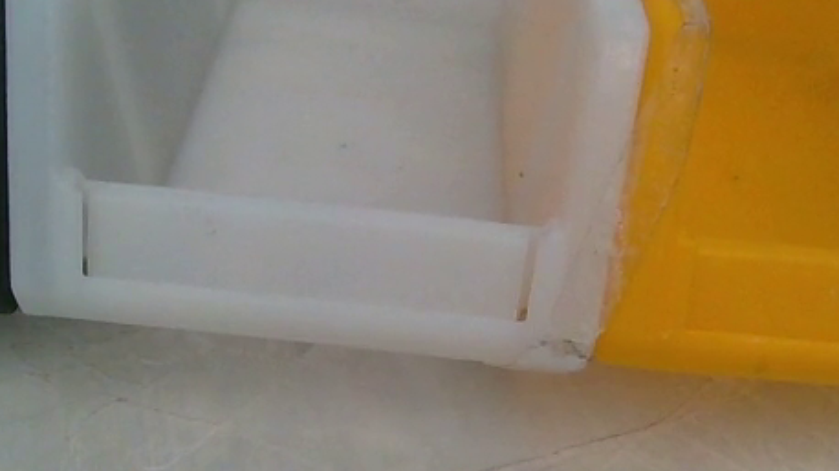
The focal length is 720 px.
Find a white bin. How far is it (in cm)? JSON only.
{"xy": [321, 107], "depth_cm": 23.8}
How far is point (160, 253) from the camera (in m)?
0.14
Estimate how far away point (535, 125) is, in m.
0.18
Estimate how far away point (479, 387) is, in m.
0.18
